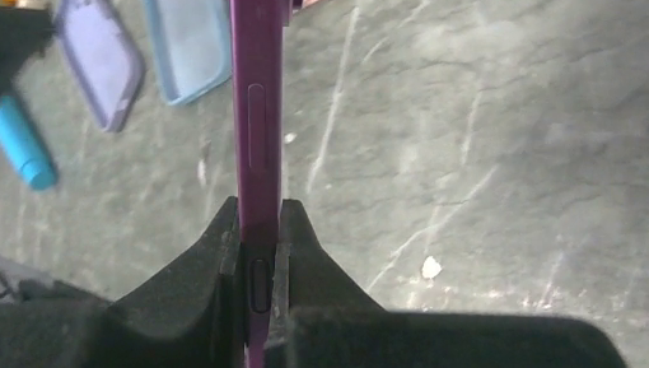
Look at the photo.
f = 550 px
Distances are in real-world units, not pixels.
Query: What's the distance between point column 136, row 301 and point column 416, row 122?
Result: roughly 7.5 in
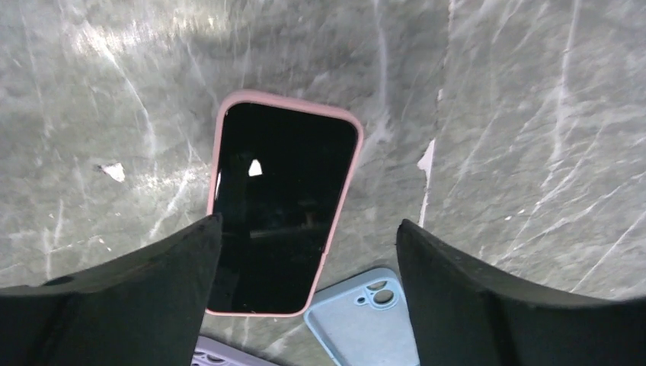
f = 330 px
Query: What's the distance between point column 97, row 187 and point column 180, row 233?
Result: roughly 3.7 in
